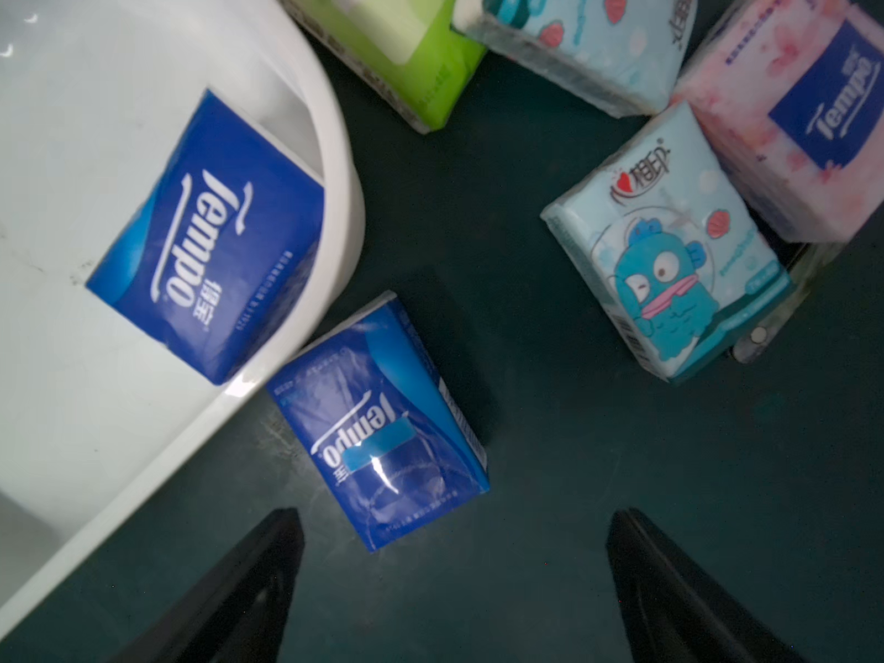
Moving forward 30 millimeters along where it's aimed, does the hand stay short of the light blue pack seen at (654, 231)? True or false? true
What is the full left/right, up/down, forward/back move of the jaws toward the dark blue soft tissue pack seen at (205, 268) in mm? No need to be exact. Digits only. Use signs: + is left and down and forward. [74, -54, 40]
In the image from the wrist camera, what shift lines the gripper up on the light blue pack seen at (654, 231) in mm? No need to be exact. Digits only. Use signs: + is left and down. [-63, -59]
